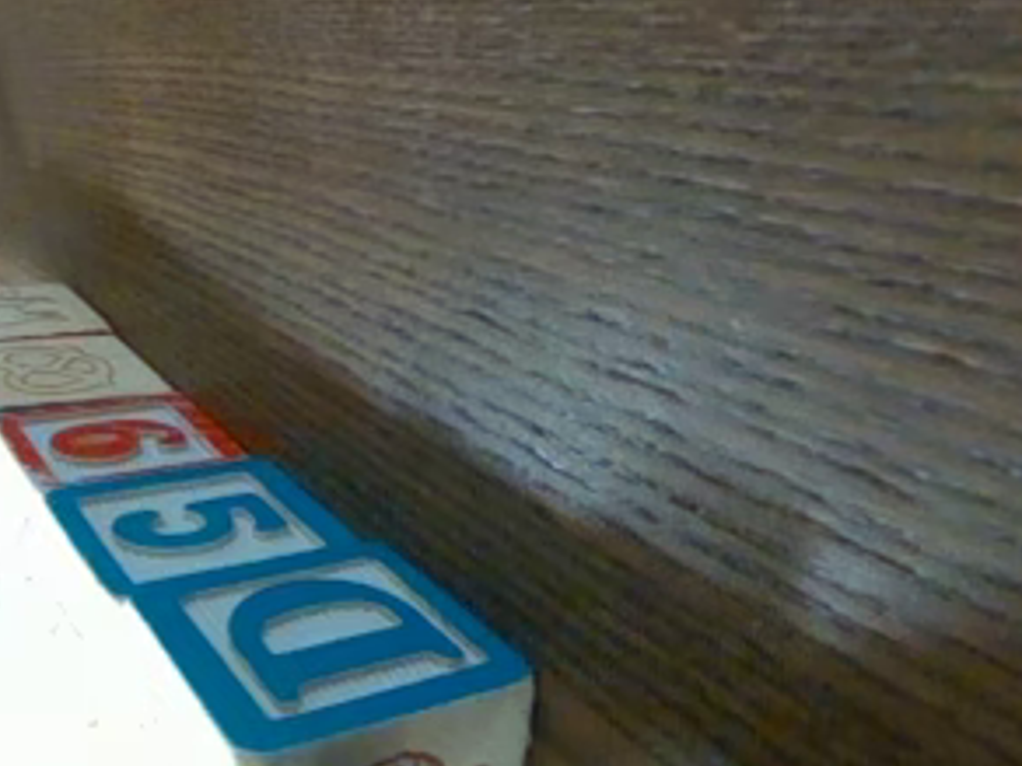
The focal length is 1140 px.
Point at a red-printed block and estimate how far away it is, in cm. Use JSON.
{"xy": [145, 431], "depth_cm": 15.9}
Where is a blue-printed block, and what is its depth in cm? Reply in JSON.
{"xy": [176, 522], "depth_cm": 13.2}
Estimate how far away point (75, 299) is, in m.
0.215
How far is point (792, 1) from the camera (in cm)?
7.3
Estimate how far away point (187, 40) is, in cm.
16.0
